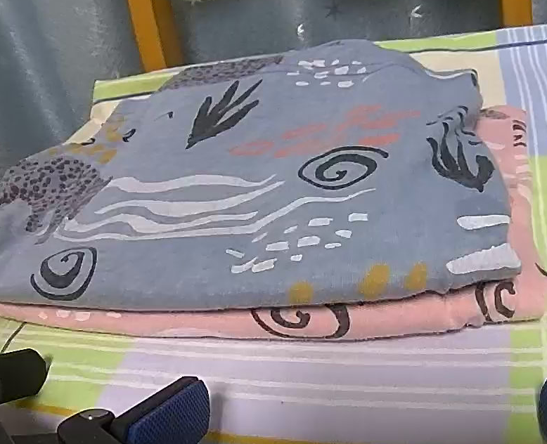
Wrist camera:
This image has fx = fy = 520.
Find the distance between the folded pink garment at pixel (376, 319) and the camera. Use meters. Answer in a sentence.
Measured from the camera, the folded pink garment at pixel (376, 319) is 0.16 meters away.
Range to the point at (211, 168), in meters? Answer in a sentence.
The distance from the camera to the point at (211, 168) is 0.24 meters.
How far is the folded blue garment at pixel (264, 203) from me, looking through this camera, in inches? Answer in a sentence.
Relative to the camera, the folded blue garment at pixel (264, 203) sits at a depth of 8 inches.
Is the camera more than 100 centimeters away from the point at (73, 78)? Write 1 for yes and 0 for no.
0
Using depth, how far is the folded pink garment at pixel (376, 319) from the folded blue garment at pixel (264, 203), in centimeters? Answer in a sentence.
From the folded pink garment at pixel (376, 319) to the folded blue garment at pixel (264, 203) it is 7 centimeters.
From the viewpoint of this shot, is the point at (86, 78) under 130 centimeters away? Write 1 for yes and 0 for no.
1
